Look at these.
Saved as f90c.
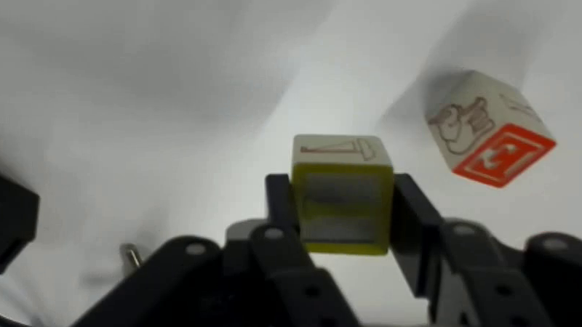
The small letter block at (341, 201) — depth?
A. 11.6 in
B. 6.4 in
B.
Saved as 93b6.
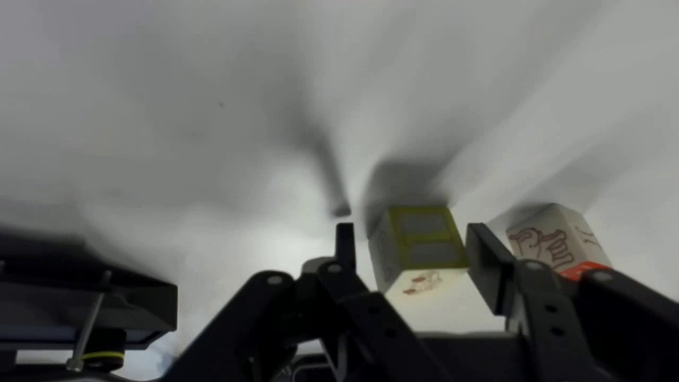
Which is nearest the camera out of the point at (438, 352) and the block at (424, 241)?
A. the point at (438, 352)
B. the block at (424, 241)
A.
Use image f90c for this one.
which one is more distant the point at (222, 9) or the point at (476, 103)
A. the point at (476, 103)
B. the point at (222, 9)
A.
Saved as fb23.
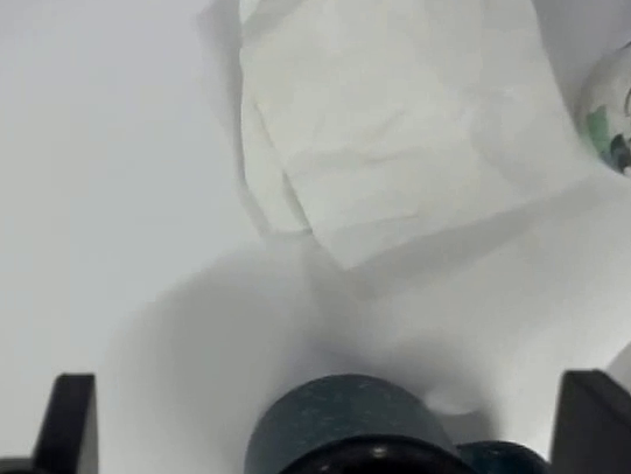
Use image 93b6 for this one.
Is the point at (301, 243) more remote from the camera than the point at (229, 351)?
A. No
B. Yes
B.
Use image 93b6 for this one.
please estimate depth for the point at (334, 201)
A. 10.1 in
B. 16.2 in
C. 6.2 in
C.
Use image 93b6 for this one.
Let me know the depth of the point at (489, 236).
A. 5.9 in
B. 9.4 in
A.
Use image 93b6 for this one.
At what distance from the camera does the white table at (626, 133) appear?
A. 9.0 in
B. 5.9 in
B.
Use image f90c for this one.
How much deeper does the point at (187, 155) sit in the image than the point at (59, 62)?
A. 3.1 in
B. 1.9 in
B.
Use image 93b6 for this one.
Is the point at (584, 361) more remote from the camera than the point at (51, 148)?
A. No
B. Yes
A.
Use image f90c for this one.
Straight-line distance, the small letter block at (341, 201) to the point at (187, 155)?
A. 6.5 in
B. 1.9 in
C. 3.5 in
C.
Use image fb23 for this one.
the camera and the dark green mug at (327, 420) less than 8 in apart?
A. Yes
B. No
B.
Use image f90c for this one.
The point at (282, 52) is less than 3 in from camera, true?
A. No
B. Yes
A.
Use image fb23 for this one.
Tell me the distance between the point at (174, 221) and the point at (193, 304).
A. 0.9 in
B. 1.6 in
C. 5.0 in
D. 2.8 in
B.
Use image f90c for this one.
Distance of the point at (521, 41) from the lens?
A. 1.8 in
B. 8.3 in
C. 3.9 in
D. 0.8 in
B.
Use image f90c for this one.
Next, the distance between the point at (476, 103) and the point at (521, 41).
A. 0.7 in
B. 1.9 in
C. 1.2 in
C.
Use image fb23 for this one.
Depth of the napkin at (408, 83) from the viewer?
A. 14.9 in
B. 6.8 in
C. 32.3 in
A.
